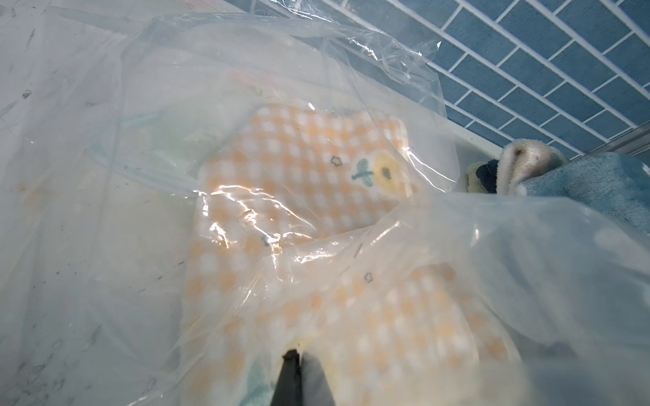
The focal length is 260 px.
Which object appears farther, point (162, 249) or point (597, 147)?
point (597, 147)

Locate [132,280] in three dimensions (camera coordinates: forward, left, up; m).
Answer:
(0.169, 0.132, -0.049)

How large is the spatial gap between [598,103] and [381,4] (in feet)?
1.41

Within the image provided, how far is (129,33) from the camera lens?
251 mm

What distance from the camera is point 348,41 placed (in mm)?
410

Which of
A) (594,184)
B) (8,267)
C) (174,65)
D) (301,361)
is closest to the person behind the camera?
(301,361)

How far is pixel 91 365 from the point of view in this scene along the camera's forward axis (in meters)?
0.14

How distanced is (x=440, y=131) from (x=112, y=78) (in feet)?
1.49

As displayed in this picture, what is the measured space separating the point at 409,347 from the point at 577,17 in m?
0.48

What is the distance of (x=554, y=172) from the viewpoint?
0.31m

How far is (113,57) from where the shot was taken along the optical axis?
230 millimetres

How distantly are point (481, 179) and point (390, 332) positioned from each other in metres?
0.29

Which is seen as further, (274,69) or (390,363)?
(274,69)

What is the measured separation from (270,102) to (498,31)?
0.35 metres

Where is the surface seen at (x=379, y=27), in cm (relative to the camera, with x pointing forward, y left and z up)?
(39.9, -7.9, 24.5)

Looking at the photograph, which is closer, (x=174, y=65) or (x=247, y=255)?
(x=247, y=255)

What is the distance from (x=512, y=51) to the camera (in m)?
0.43

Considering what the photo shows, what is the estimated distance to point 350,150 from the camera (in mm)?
286

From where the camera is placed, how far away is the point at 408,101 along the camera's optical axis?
44.9cm

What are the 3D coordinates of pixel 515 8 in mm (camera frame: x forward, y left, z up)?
(383, -257, 250)

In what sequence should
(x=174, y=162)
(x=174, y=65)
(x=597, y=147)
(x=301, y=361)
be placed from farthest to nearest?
(x=597, y=147)
(x=174, y=65)
(x=174, y=162)
(x=301, y=361)

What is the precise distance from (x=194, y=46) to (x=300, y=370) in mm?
324

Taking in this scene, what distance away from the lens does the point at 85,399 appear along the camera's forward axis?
13.6 cm
